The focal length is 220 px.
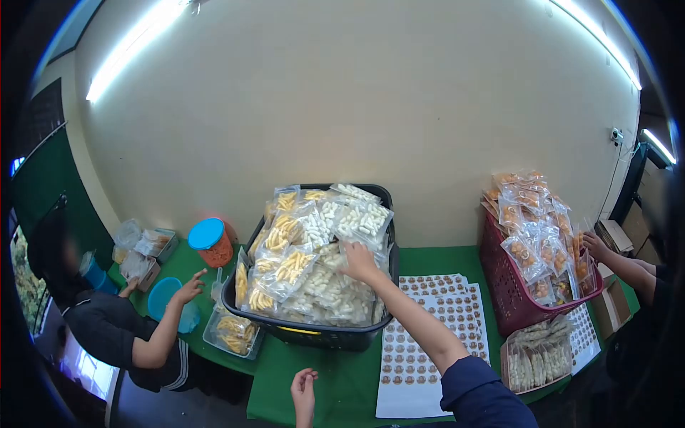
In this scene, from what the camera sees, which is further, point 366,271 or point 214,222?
point 214,222

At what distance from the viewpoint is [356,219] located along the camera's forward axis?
650mm

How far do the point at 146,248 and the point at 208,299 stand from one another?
0.646 metres

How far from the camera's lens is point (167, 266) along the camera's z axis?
3.326 ft

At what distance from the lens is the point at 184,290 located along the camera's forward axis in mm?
573

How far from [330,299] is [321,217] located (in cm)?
25.6

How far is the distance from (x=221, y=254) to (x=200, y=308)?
299 mm

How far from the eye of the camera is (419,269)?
2.940ft

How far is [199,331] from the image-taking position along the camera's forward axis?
679 millimetres

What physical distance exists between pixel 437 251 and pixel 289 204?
69.4 centimetres

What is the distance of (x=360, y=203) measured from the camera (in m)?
0.711

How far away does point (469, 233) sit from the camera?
88.7 centimetres

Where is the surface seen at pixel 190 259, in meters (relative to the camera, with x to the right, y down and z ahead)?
(-1.131, 0.304, 1.277)

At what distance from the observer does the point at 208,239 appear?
874 mm

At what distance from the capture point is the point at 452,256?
3.016ft

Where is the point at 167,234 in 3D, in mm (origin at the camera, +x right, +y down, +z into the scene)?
(-1253, 117, 1150)

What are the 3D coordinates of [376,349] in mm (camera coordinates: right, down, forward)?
(104, 448, 637)

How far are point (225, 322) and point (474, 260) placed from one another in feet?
3.570

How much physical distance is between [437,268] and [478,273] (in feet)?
0.652
